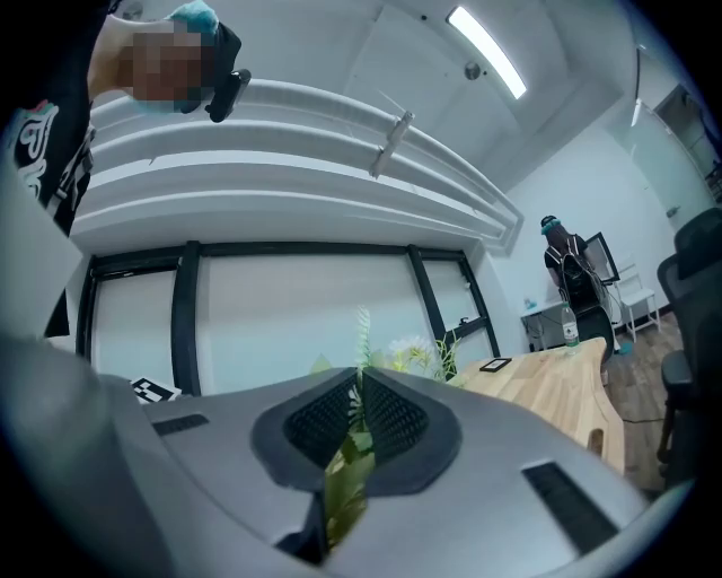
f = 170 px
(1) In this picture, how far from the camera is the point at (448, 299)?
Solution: About 159.3 cm from the camera.
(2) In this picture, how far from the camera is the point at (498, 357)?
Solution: About 154.4 cm from the camera.
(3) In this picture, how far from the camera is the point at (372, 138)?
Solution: About 106.0 cm from the camera.
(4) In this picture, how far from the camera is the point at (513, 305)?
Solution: About 161.9 cm from the camera.
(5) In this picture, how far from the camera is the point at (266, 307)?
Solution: About 91.0 cm from the camera.
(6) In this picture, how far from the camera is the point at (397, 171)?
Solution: About 93.8 cm from the camera.
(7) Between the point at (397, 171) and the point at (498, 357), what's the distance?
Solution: approx 211.4 cm
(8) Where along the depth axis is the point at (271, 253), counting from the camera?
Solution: Close to 101.9 cm.
